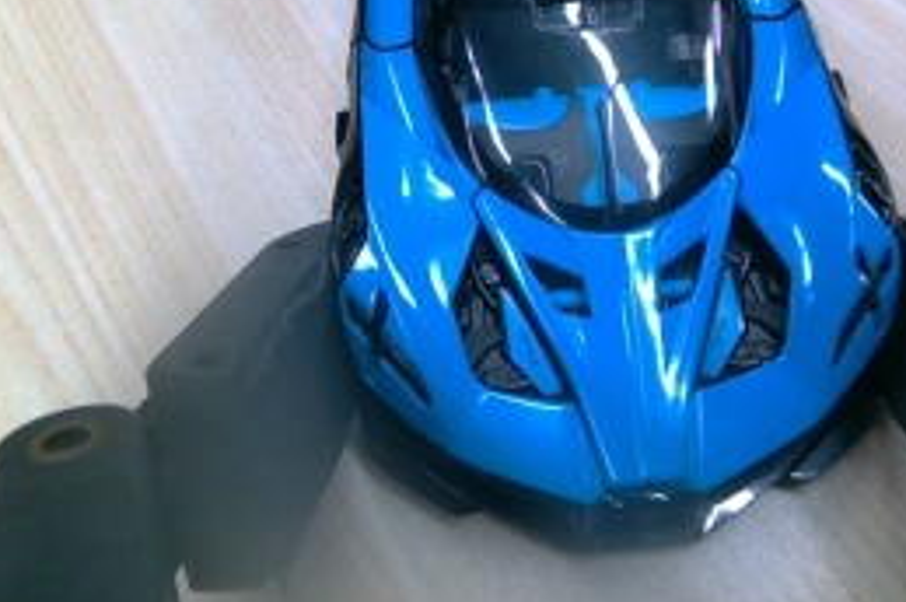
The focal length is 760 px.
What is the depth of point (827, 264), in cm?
8.8
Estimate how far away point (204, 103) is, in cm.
12.9
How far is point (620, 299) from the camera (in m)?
0.09
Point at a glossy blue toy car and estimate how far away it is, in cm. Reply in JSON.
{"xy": [617, 243], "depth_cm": 8.8}
